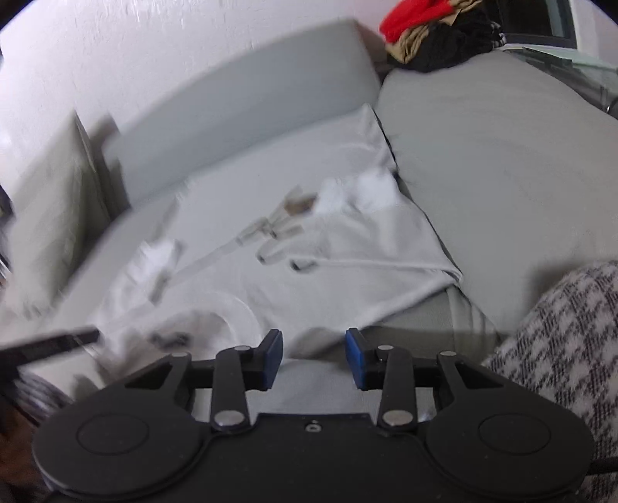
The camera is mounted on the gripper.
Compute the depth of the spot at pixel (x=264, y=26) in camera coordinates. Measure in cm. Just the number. 51.3
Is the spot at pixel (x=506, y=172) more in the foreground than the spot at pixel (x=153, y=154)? Yes
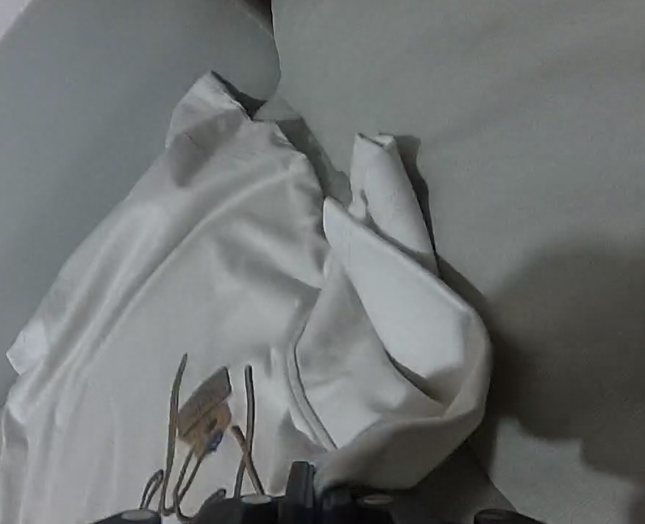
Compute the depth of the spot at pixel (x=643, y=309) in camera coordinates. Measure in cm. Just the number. 12.4
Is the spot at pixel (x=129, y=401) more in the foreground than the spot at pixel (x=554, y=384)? No
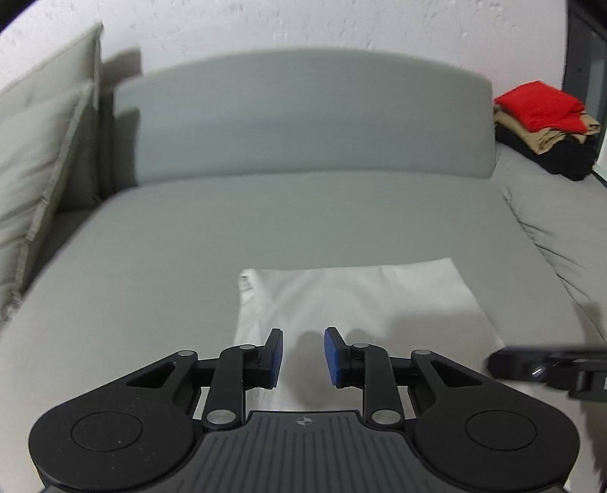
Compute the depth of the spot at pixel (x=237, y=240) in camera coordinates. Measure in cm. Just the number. 32.6
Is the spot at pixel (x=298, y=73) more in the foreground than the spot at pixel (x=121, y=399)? No
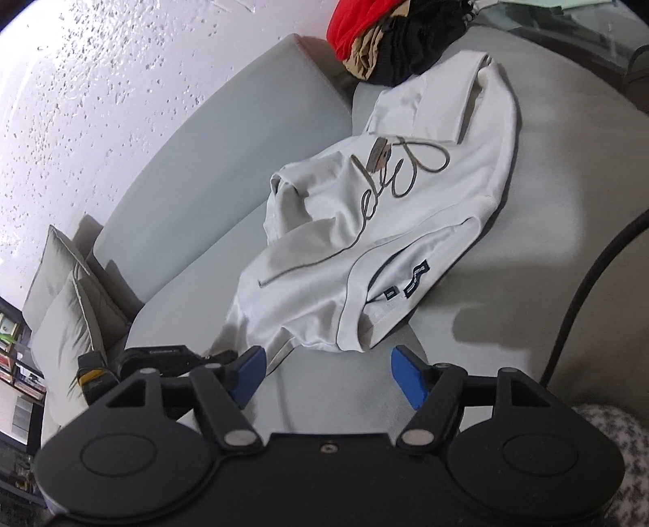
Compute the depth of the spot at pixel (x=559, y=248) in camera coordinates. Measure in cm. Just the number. 14.8
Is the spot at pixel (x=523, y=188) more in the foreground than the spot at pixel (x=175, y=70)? Yes
